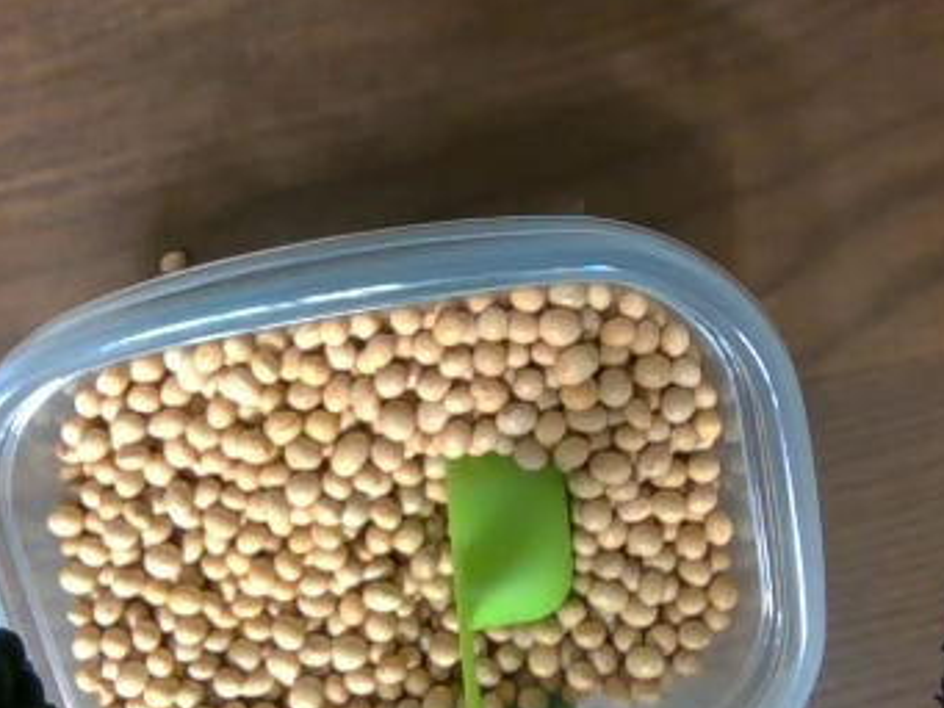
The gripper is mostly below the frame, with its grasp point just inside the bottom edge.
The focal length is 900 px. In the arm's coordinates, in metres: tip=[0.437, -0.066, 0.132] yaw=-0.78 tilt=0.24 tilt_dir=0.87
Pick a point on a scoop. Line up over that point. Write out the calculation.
Scoop: at (507, 501)
Spot straight below the gripper: (475, 469)
Error right in the picture: about 0.006 m
Error up in the picture: about -0.006 m
Picture right, in the arm's axes = (cos(yaw), sin(yaw)) = (cos(-0.78), sin(-0.78)) = (0.711, -0.703)
Picture up, in the arm's axes = (-sin(yaw), cos(yaw)) = (0.703, 0.711)
Move = error right * picture right + error up * picture up = 0.006 * (0.711, -0.703) + (-0.006) * (0.703, 0.711) = (0.000, -0.008) m
Goal = tip + move = (0.437, -0.066) + (0.000, -0.008) = (0.437, -0.074) m
Distance to move = sqrt(0.000^2 + (-0.008)^2) = 0.008 m
Lined up to begin with (within 0.02 m)? 0.008 < 0.02, so yes
